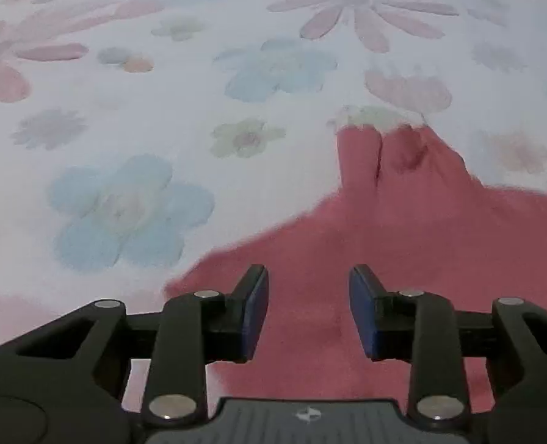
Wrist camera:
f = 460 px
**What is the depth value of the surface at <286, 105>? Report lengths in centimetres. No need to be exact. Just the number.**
49

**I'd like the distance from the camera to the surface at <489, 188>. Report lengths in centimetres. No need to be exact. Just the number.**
41

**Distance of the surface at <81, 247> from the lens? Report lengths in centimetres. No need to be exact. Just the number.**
36

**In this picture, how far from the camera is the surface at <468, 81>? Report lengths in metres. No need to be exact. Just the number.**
0.53

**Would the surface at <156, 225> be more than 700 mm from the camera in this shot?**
no

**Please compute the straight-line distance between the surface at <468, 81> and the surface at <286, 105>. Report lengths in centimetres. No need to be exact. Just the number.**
25

